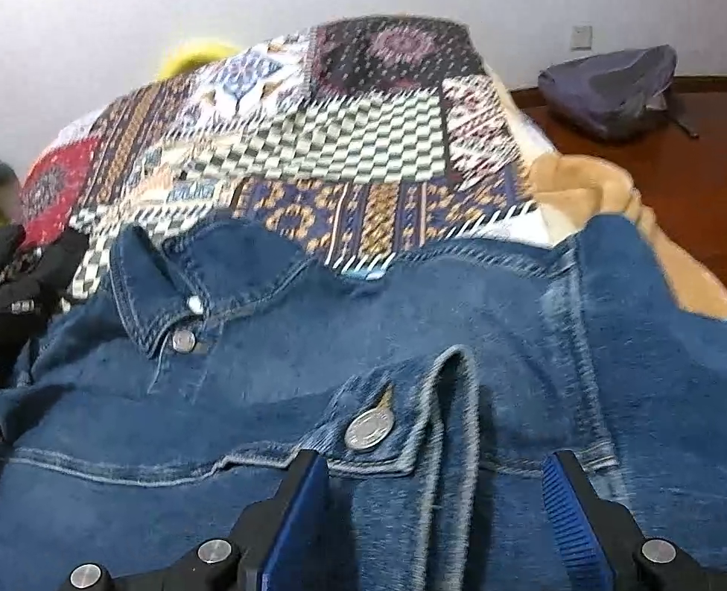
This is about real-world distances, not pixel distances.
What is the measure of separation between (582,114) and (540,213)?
3.824 feet

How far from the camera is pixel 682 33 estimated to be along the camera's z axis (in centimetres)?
122.5

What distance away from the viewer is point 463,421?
0.126 m

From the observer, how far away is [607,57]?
1142mm

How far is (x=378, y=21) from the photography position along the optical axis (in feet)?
2.103

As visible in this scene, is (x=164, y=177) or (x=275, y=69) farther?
(x=275, y=69)

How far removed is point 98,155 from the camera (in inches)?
23.63

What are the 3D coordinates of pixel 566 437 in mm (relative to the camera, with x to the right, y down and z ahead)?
(68, 48, 139)

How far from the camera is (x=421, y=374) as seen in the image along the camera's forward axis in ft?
0.445

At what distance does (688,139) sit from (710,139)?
10.1 centimetres

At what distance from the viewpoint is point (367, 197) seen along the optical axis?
399 mm

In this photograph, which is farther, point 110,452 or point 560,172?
point 560,172

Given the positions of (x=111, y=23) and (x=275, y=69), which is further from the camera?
(x=111, y=23)

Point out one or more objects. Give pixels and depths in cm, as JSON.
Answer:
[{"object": "patterned bedspread", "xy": [342, 138], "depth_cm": 50.7}, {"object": "grey backpack", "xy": [617, 86], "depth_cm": 110.5}, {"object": "blue denim jacket", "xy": [372, 332], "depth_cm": 24.2}, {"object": "buttoned cuff", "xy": [416, 437], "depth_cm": 12.0}]

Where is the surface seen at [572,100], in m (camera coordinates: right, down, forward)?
(0.588, -0.597, 1.170)

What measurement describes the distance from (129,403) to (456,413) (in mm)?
239

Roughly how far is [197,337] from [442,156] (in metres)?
0.293

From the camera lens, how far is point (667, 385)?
0.133 m
